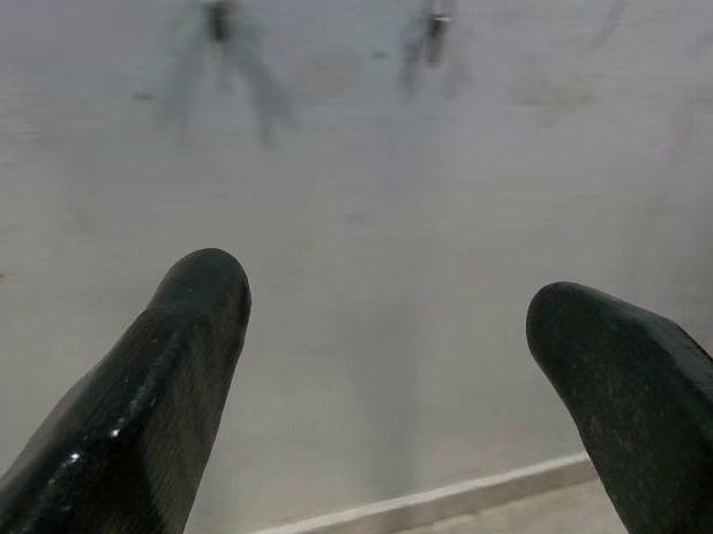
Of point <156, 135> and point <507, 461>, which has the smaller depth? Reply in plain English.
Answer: point <156, 135>
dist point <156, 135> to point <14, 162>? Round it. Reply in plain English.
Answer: I'd say 13cm.
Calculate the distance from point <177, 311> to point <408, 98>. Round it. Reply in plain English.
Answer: 50cm or so.
